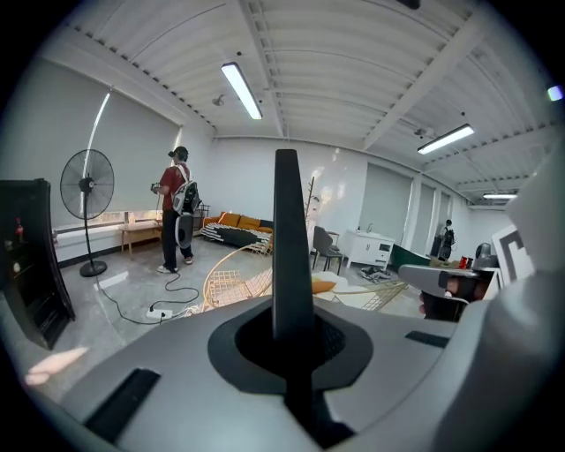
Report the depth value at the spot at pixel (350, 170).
about 2.78 m
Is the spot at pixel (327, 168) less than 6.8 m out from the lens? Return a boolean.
true
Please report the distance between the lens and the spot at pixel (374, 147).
about 2.49 m
